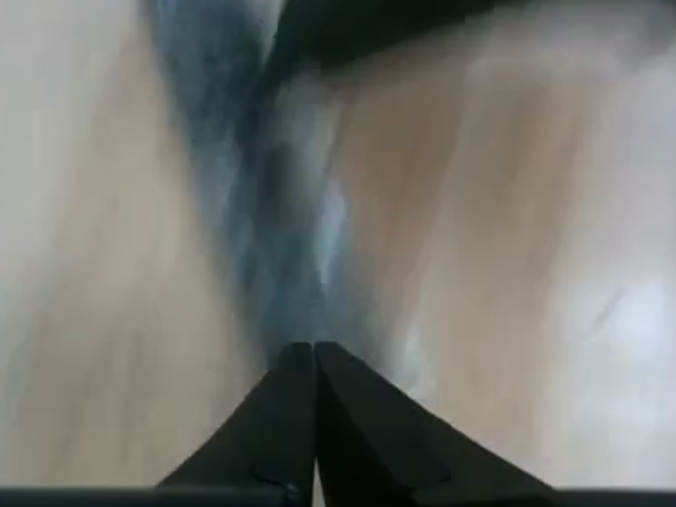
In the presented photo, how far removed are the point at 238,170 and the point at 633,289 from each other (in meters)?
0.124

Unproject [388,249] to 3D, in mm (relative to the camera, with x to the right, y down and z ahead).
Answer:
(12, -1, 143)

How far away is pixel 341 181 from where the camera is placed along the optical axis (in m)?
0.141

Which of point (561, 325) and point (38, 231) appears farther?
point (561, 325)

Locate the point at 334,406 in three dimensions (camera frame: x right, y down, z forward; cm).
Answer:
(-0.1, 2.2, 8.3)

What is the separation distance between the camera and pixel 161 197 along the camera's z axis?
119 millimetres

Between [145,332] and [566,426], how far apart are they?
11.3cm

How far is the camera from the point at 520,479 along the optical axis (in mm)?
61

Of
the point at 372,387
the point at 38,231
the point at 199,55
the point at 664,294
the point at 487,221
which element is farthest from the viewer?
the point at 664,294

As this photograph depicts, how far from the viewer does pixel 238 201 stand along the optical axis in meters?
0.127

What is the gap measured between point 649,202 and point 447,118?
0.077 m

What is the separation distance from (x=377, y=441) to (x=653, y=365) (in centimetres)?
14.1

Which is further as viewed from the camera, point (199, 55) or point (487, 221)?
point (487, 221)

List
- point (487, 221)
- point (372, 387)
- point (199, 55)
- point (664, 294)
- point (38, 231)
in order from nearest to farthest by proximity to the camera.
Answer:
point (372, 387) < point (38, 231) < point (199, 55) < point (487, 221) < point (664, 294)

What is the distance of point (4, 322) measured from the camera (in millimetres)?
100

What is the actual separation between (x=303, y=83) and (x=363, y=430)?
9.4 centimetres

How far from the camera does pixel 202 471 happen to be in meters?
0.058

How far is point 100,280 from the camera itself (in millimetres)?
110

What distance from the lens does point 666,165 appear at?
200 millimetres

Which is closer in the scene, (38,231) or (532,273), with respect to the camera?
(38,231)

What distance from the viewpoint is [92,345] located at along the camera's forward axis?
10.7 centimetres

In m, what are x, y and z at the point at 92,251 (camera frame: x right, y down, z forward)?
(-0.048, 0.000, 0.110)

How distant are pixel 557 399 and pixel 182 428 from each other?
0.100 m
